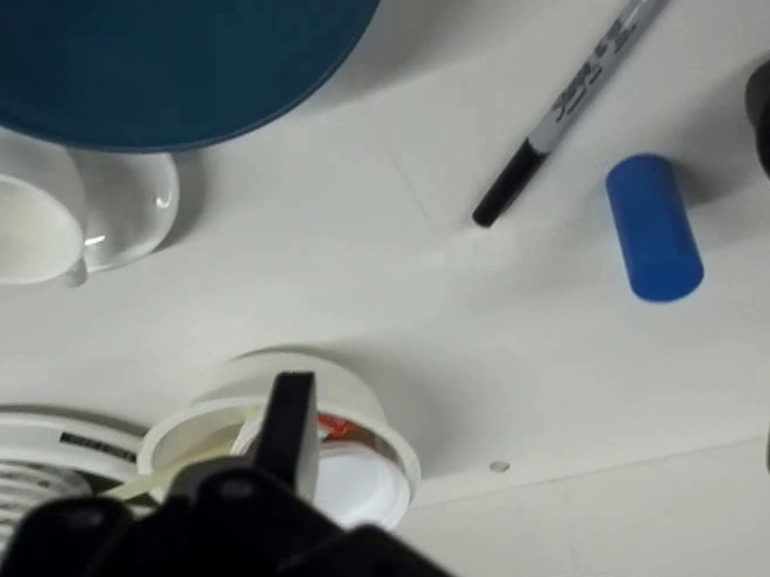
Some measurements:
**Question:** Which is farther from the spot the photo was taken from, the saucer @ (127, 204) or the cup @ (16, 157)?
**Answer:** The saucer.

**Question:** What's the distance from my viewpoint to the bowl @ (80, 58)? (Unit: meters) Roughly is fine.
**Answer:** 0.29 m.

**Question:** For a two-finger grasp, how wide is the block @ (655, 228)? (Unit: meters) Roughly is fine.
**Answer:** 0.03 m.

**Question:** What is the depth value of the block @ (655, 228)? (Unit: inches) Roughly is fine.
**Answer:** 14 in.

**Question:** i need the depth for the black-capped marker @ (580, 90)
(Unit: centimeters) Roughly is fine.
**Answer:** 34 cm.

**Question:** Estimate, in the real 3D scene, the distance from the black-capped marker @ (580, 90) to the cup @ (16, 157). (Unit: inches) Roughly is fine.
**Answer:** 8 in.

